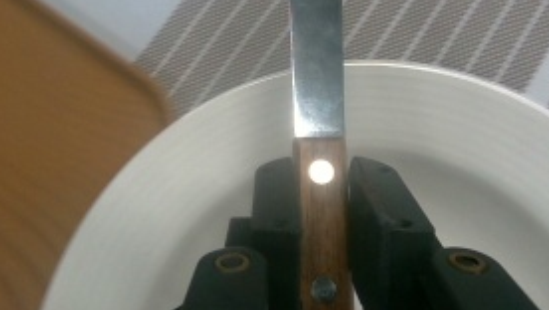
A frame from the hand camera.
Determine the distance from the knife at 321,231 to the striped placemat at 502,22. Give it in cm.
15.6 cm
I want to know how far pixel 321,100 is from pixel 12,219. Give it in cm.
15.0 cm
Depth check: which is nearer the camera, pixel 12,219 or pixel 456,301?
Pixel 456,301
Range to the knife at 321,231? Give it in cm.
9.0 cm
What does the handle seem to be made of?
The handle seems to be made of wood.
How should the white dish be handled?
Gently, keeping it level.
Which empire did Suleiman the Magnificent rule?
The Ottoman Empire
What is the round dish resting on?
A grey mat with pale stripes.
